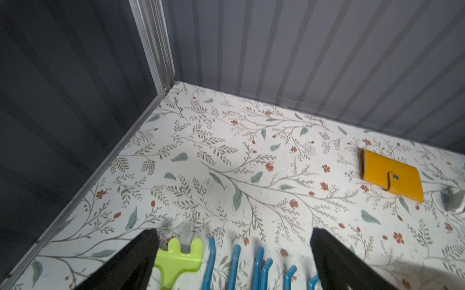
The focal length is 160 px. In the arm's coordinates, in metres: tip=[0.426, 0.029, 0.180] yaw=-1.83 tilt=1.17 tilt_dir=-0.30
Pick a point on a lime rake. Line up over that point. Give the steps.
Lime rake: pixel (178, 261)
Spot straight below the gripper: (221, 267)
Error right in the image ≈ -0.057 m
Error up in the image ≈ 0.005 m
Image right, in the arm's axes = (cos(yaw), sin(yaw)) = (cos(-1.83), sin(-1.83)) = (-0.256, -0.967)
Image up, in the arm's axes = (-sin(yaw), cos(yaw)) = (0.967, -0.256)
Move = error right · image right + error up · image up = -0.057 · (-0.256, -0.967) + 0.005 · (0.967, -0.256) = (0.019, 0.054) m
Goal = tip + move = (0.426, 0.029) + (0.019, 0.054) = (0.445, 0.083) m
Length of the move = √(0.019² + 0.054²) = 0.057 m
Lined up before the move (within 0.02 m)? 0.057 ≥ 0.02, so no
